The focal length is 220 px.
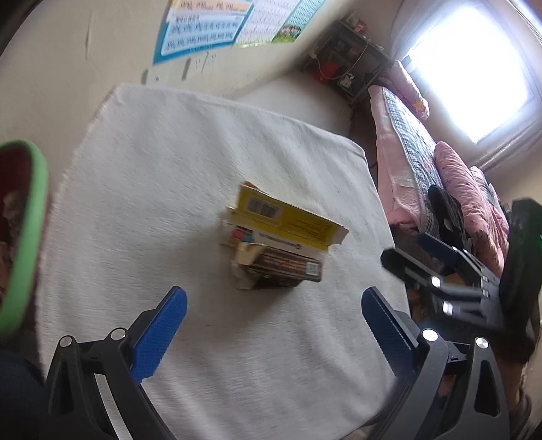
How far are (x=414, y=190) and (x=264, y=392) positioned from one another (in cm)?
58.5

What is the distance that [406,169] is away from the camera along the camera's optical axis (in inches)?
22.94

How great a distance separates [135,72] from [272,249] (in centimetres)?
52.6

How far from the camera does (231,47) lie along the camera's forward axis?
628 millimetres

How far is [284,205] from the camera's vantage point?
8.62 inches

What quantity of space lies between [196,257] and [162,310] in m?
0.12

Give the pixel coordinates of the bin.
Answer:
(24, 238)

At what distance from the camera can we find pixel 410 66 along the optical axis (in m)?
1.55

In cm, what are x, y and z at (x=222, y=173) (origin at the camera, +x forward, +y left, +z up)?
(26.6, 6.1, 5.9)

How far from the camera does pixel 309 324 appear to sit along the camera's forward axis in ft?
0.75

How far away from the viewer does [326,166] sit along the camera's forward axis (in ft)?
1.25

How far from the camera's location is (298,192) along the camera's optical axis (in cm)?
31.3

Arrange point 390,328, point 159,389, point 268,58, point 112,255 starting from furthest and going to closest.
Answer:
point 268,58
point 112,255
point 159,389
point 390,328

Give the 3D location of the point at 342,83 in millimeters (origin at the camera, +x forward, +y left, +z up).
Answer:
(1896, -744, 1465)

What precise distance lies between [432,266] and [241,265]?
1.954ft

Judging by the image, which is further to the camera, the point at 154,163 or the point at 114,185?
the point at 154,163

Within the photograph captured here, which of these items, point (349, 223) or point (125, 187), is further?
point (349, 223)

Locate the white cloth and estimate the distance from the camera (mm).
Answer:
(204, 150), 269 mm

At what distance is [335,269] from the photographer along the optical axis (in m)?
0.28
